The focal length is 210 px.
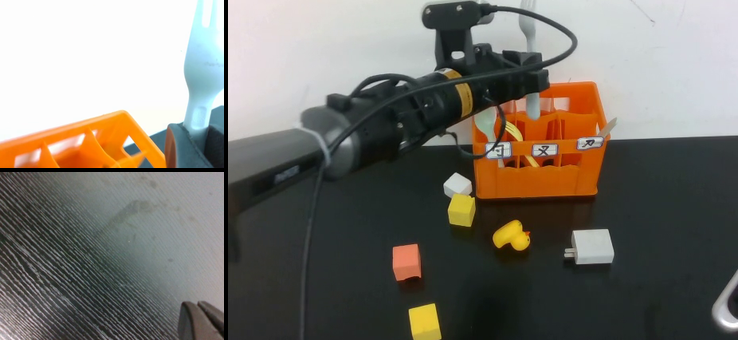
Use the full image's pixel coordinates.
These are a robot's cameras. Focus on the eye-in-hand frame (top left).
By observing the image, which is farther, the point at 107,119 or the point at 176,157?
the point at 107,119

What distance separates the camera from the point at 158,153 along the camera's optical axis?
0.314 m

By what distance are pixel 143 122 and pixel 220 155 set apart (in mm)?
407

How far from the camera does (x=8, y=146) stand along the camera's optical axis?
9.23 inches

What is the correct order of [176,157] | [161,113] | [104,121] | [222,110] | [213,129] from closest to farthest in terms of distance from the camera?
[176,157] < [213,129] < [104,121] < [161,113] < [222,110]

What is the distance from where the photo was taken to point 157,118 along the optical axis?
1.728ft

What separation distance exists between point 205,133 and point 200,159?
3.5 cm

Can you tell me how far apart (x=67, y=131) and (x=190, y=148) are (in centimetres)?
22.0

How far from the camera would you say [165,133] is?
551 mm

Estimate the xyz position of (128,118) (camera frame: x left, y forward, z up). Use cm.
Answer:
(-2.8, 34.2, -5.0)

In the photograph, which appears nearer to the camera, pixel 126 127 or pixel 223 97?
pixel 126 127

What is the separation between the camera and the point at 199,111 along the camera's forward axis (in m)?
0.107

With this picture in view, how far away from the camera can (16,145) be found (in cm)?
24.2

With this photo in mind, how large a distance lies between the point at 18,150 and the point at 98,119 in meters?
0.113

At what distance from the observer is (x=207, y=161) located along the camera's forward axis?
7.7 centimetres

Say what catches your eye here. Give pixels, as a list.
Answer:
- holder (105,140)
- fork (203,70)

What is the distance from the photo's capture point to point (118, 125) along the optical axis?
34.8 cm

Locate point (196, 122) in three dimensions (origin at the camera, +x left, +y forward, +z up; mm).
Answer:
(-43, 107, -18)
